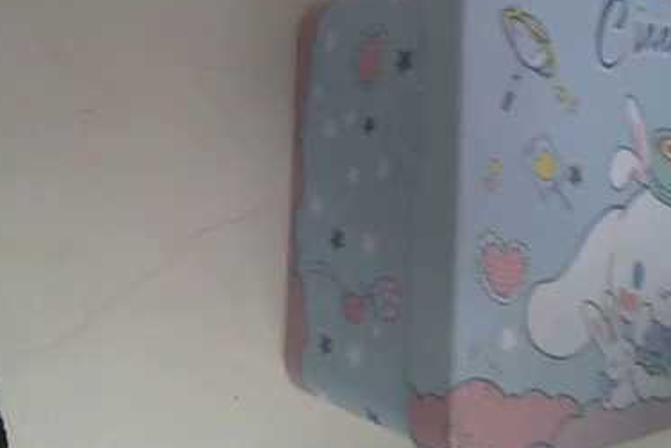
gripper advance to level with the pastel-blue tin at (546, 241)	8 centimetres
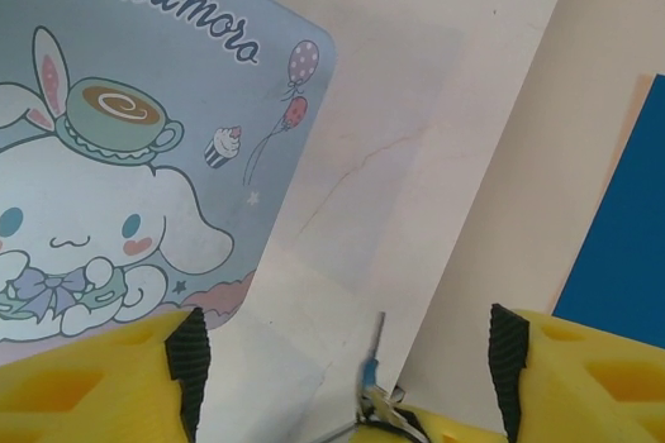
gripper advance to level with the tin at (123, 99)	6 centimetres
